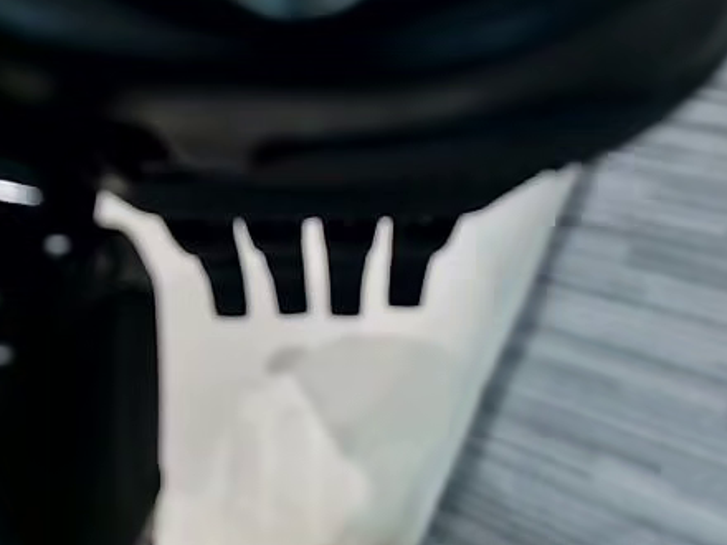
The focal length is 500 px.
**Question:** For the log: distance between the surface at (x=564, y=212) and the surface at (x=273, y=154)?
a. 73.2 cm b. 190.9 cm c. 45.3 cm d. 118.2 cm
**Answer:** a

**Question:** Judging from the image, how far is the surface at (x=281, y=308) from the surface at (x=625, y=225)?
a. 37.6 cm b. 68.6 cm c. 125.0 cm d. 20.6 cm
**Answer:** b

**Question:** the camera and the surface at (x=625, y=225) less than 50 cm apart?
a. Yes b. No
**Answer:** b

